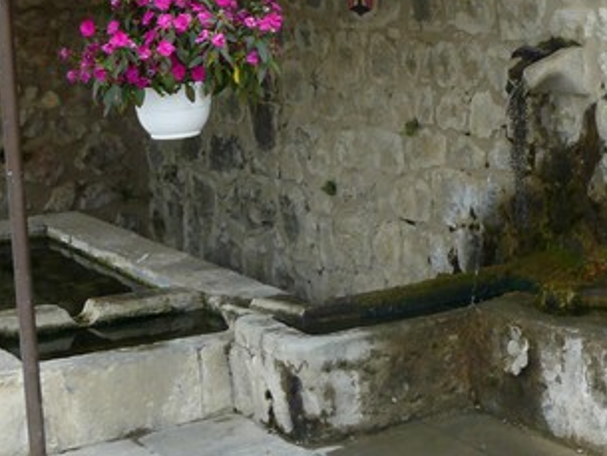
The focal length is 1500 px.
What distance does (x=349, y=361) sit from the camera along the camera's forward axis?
5.51 m

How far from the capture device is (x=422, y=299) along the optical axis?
595 centimetres

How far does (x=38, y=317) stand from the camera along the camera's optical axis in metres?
6.36

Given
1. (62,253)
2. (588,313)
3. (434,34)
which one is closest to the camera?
(588,313)

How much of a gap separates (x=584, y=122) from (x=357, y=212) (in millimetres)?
1955

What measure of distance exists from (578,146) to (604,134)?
0.54 feet

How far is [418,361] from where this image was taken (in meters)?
5.61

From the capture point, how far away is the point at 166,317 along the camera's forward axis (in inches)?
257

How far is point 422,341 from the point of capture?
5.61 m

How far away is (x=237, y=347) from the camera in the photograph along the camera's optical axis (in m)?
5.89

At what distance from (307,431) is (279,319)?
22.9 inches

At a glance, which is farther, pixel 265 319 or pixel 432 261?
pixel 432 261

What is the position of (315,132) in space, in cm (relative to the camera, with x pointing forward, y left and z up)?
(779, -6, 50)

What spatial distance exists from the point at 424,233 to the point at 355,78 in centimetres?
92

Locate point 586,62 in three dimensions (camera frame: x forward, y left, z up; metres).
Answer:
(5.70, -1.09, 0.64)

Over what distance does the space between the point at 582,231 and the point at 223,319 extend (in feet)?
5.16

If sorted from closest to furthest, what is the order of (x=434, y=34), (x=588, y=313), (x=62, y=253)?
(x=588, y=313), (x=434, y=34), (x=62, y=253)

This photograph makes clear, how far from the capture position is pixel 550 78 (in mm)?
5829

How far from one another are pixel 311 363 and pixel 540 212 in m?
1.23

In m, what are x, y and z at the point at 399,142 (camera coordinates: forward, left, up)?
(7.08, -0.45, 0.41)

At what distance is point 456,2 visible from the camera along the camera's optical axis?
21.2ft

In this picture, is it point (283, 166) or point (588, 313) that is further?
point (283, 166)
